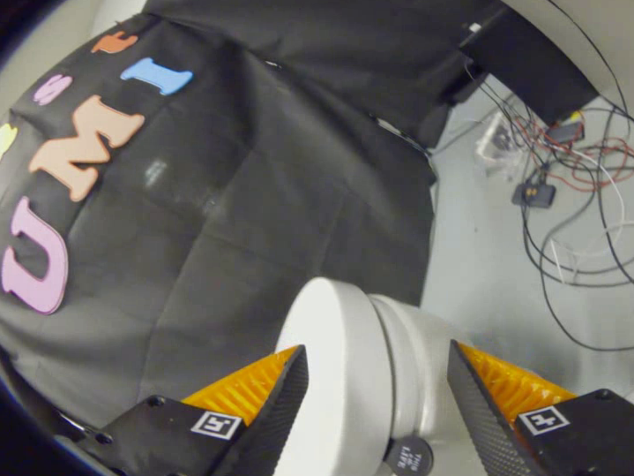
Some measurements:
farther object (the point at (235,358) | the point at (215,66)):
point at (215,66)
range the point at (543,177) to the point at (151,290) (m):
0.872
true distance the point at (171,336) to the point at (241,393) (m):
0.618
